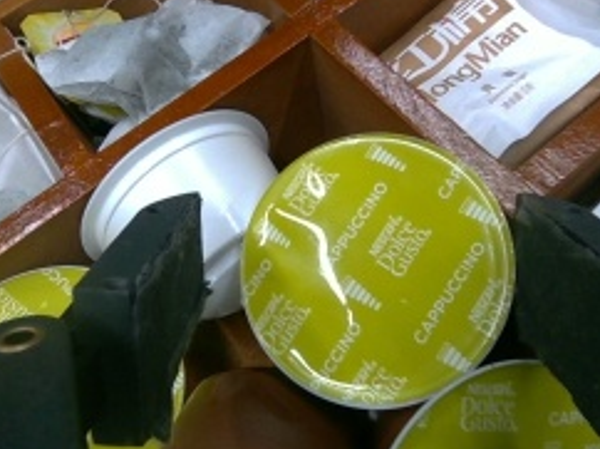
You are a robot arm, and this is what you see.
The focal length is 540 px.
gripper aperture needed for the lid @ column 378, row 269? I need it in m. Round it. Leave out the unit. 0.05
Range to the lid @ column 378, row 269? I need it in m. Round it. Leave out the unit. 0.10
